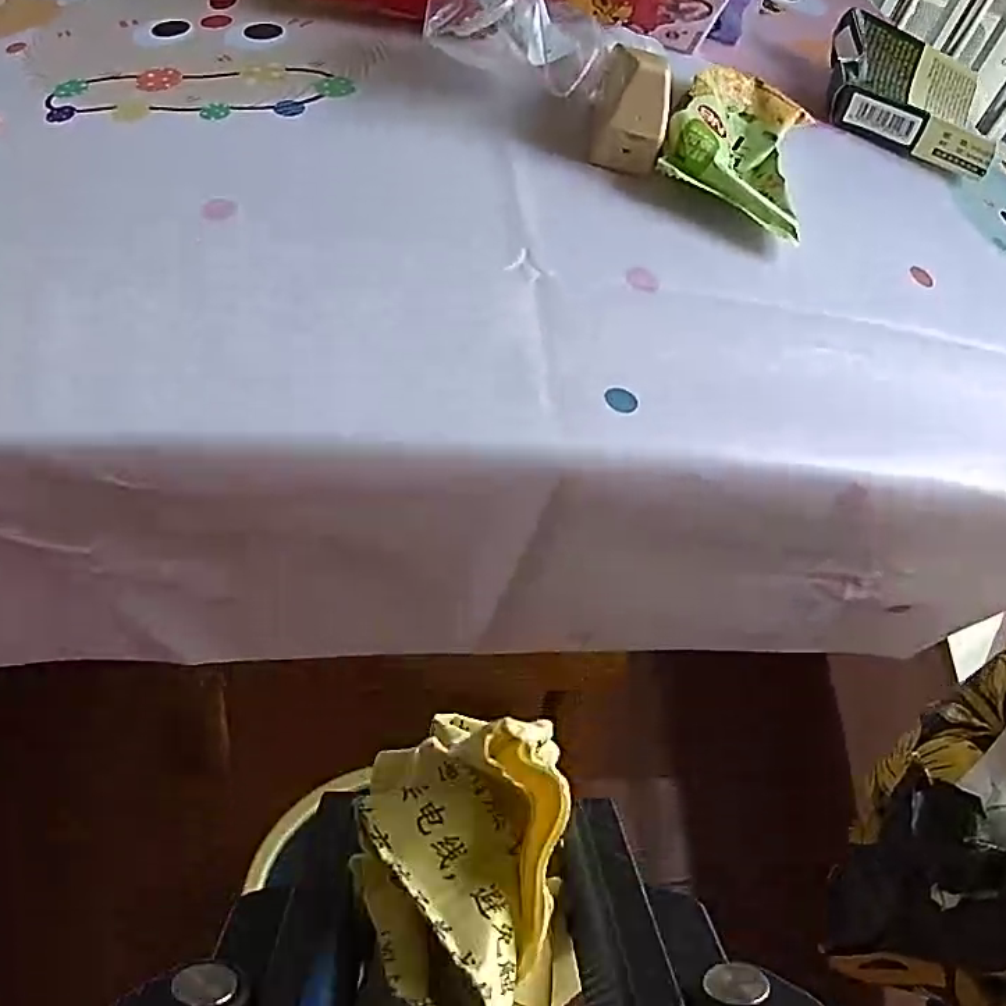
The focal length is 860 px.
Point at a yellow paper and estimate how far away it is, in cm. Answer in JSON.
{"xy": [461, 820], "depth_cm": 10.9}
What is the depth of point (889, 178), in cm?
36.1
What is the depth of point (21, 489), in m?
0.241
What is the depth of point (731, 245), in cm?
30.6
